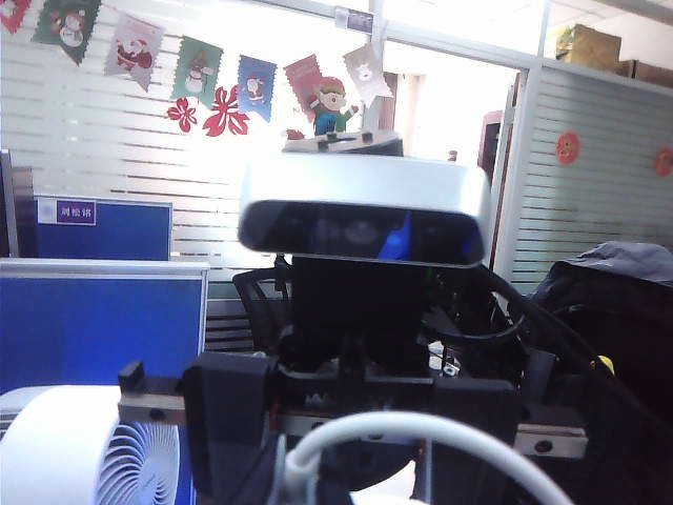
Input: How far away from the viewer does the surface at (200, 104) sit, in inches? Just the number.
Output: 59.3
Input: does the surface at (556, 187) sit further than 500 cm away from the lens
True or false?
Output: false
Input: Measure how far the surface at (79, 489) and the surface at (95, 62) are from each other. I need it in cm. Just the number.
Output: 139.2
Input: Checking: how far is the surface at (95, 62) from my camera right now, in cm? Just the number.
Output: 144.0
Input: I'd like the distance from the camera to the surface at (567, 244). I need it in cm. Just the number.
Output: 212.9
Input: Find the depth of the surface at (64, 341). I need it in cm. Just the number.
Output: 65.7
